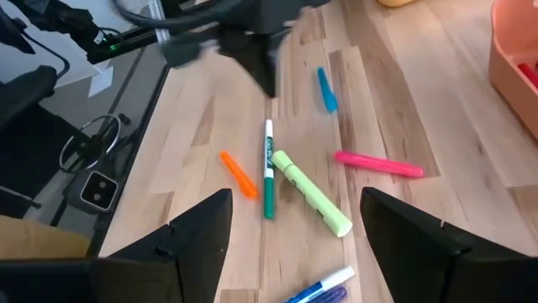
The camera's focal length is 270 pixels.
in-plane offset from the gripper axis to the light green marker at <340, 225> ... 50 millimetres to the right / 95 millimetres down
sideways alignment to the orange marker at <247, 186> ... 42 millimetres to the left
remaining stroke from the fingertips to the orange marker at <247, 186> ... 189 millimetres
